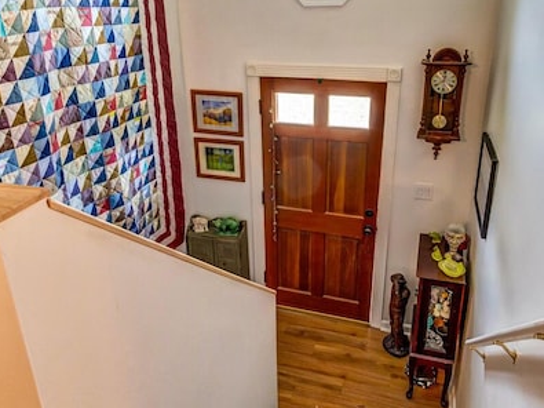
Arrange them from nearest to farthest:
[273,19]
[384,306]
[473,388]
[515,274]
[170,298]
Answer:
[170,298]
[515,274]
[473,388]
[273,19]
[384,306]

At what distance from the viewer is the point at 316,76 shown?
3.51 m

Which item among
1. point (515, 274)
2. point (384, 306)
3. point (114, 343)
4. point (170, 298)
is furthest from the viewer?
point (384, 306)

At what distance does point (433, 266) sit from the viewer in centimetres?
332

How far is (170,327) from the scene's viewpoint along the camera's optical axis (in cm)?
167

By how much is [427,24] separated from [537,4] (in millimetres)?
1239

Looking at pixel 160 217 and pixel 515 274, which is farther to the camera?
pixel 160 217

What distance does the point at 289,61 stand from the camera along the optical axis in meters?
3.55

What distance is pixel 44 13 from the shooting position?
2528 mm

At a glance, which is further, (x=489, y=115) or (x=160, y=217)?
(x=160, y=217)

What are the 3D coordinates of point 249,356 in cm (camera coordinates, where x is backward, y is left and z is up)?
(-262, 11, -80)

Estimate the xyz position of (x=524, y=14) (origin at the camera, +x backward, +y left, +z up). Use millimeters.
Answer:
(-2255, -1208, 907)

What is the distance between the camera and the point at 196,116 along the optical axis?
13.1ft

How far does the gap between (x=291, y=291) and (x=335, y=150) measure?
1.44 m

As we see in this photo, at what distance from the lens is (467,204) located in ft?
11.7

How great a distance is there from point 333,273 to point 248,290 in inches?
74.7

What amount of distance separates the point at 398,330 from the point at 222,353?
217 centimetres

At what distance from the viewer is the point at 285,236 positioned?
13.9ft

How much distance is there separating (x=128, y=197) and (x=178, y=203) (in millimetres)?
763

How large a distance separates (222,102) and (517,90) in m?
2.25

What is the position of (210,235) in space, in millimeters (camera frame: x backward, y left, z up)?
(-4234, 534, -263)

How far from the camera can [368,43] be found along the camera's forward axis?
333 centimetres
